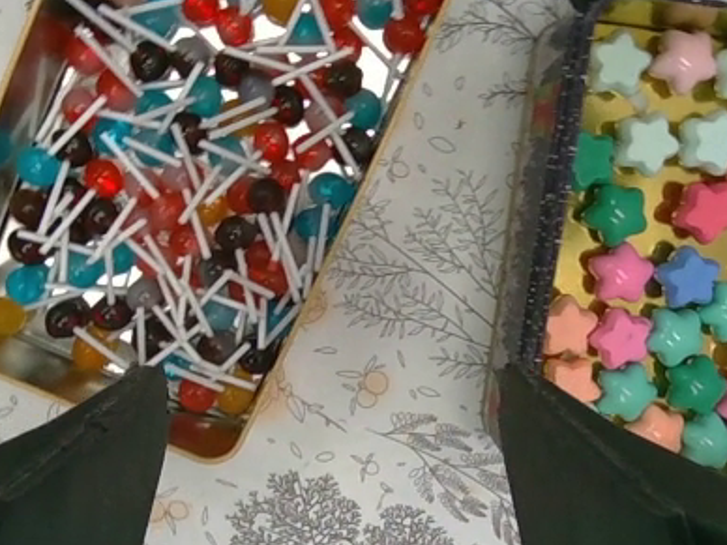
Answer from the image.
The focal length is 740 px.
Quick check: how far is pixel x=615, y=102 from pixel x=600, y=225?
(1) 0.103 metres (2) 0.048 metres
2
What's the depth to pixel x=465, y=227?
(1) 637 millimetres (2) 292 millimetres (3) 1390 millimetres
2
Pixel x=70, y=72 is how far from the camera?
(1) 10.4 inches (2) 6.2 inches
1
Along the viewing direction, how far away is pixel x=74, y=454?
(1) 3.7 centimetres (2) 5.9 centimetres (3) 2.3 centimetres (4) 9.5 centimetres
4
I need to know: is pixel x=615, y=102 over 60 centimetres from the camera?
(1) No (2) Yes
1
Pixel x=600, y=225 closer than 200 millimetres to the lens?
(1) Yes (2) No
2
